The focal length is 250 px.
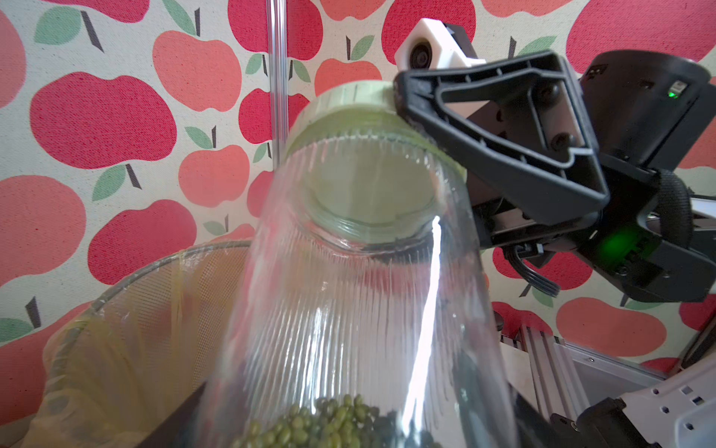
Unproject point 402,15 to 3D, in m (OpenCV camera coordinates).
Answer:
(0.103, -0.398, 0.521)

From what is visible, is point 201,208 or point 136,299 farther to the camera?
point 201,208

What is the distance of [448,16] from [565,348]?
727mm

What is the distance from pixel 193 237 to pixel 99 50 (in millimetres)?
341

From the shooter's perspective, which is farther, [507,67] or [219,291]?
[219,291]

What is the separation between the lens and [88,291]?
419mm

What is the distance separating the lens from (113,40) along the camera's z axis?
0.390 metres

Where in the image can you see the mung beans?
(322, 423)

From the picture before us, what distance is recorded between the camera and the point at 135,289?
27.0 centimetres

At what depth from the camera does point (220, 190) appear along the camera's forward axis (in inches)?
24.23

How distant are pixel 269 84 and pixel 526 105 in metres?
0.720

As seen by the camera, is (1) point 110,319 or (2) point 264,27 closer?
(1) point 110,319

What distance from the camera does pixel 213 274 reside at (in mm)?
339

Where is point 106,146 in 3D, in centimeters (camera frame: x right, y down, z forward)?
(-40.0, -11.1, 40.4)

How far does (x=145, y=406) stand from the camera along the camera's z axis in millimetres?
282

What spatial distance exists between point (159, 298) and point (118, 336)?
50 mm

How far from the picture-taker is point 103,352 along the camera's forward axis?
0.227m

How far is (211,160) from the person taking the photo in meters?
0.579
